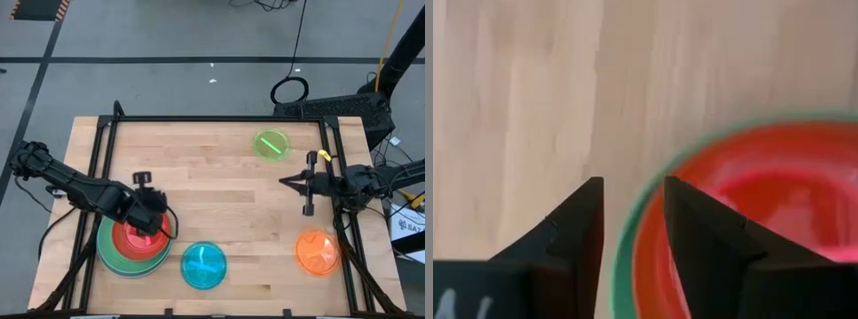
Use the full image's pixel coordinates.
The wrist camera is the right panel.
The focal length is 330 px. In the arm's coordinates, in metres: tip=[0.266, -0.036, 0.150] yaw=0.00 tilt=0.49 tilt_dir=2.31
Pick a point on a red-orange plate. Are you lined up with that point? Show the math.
Red-orange plate: pixel (802, 182)
Where the gripper would land: (685, 164)
Offset right in the image: about 0.079 m
Offset up in the image: about -0.009 m
Image right, in the arm's axes = (cos(yaw), sin(yaw)) = (cos(0.00), sin(0.00)) = (1.000, 0.000)
Image up, in the arm's axes = (-sin(yaw), cos(yaw)) = (0.000, 1.000)
Move = offset right * image right + offset up * image up = 0.079 * (1.000, 0.000) + (-0.009) * (0.000, 1.000) = (0.079, -0.009) m
Target = tip + move = (0.266, -0.036) + (0.079, -0.009) = (0.345, -0.045) m
Length of the move = sqrt(0.079^2 + (-0.009)^2) = 0.080 m
Lined up (within 0.02 m)? 0.080 >= 0.02, so no
